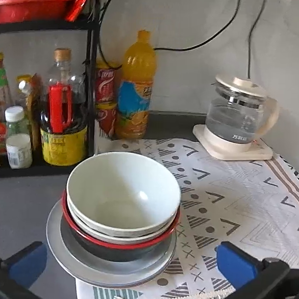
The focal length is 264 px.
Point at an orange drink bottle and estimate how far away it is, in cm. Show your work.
Position in the image: (136, 86)
Edge pixels: (120, 82), (152, 87)
Apparent size = √((152 - 120)² + (87 - 82)²) = 32 px
True size ≈ 7.7 cm
Depth = focal length × true size / apparent size = 264 × 7.7 / 32 = 63.5 cm
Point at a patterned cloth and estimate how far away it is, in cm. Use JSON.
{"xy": [248, 200], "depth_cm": 55.7}
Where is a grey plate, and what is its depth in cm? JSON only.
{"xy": [65, 246], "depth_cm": 36.0}
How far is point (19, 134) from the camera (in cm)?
50.7
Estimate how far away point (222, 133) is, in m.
0.647
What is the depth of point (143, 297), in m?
0.359
